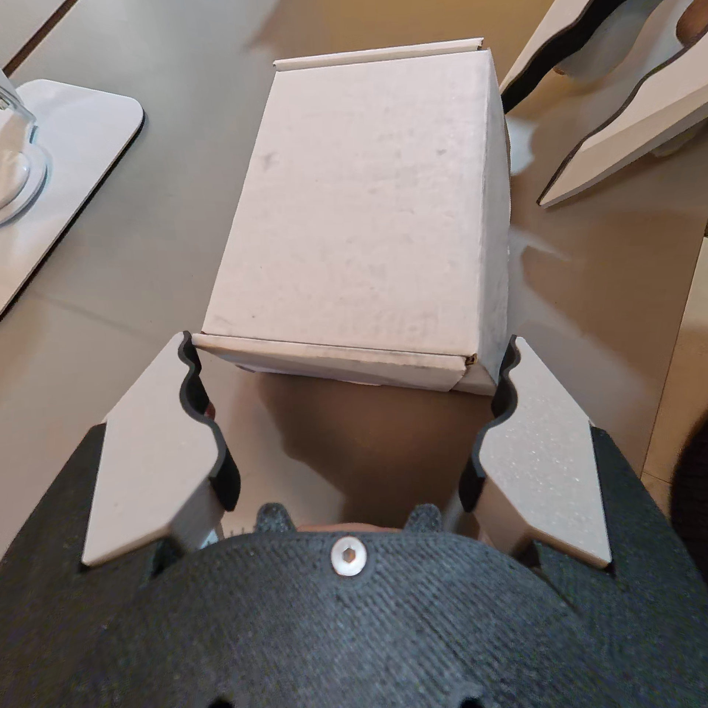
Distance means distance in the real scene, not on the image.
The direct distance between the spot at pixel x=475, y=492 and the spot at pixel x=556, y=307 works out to 5in.
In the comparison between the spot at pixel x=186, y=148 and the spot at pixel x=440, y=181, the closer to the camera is the spot at pixel x=440, y=181.
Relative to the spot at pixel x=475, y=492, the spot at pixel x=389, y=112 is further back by 2in.
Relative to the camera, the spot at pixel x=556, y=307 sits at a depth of 6in.
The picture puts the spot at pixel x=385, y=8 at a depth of 9in.
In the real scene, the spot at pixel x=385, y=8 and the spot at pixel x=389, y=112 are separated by 8in, point to point.
